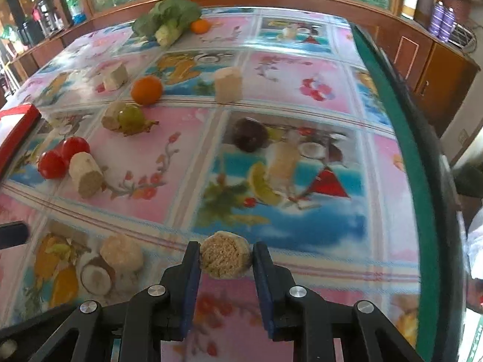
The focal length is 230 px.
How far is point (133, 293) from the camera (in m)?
0.130
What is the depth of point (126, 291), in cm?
13.1
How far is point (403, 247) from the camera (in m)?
0.125
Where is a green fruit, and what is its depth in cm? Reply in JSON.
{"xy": [130, 115], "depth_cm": 19.7}
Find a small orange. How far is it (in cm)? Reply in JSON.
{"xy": [199, 26], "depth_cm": 32.9}
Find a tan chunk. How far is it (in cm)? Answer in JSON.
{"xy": [86, 173], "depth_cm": 15.7}
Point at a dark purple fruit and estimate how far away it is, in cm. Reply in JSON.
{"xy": [249, 135], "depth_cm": 17.0}
